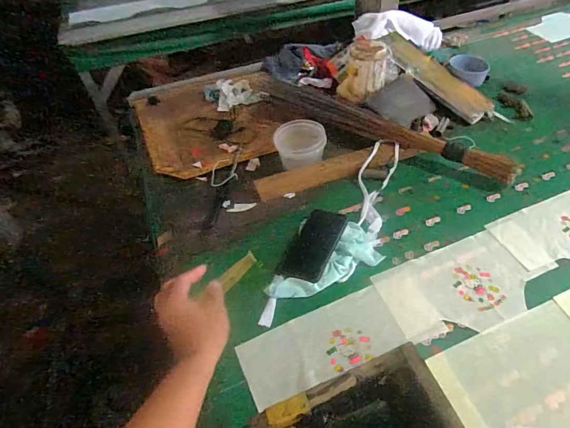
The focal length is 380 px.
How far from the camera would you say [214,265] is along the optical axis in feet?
2.304

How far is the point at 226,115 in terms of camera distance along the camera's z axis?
103.8 cm

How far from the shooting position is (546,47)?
46.85 inches

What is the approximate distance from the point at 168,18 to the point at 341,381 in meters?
1.771

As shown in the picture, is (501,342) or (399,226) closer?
(501,342)

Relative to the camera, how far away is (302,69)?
3.953 feet

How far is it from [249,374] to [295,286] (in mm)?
163

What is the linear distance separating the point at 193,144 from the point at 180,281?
18.95 inches

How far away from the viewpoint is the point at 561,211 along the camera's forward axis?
0.720 meters

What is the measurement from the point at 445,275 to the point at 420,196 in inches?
8.05

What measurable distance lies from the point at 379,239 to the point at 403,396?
0.296m

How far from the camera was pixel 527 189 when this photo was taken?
76.7 centimetres

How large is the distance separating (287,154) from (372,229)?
0.867 feet

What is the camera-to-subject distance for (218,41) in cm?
185.0

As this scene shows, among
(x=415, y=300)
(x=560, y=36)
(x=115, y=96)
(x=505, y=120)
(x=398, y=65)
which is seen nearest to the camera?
(x=415, y=300)

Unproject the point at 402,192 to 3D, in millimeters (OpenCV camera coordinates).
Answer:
(261, -48, 814)

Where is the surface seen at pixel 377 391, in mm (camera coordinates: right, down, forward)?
(131, 247, 517)

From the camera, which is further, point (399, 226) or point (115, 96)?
point (115, 96)

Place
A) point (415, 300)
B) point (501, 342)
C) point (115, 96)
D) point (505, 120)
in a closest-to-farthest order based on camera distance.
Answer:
point (501, 342)
point (415, 300)
point (505, 120)
point (115, 96)

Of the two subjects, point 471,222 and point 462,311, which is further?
point 471,222

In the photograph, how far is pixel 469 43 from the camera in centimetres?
123.6

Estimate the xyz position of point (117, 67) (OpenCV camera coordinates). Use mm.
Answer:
(-712, -633, 1729)

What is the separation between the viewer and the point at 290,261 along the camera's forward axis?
0.718m
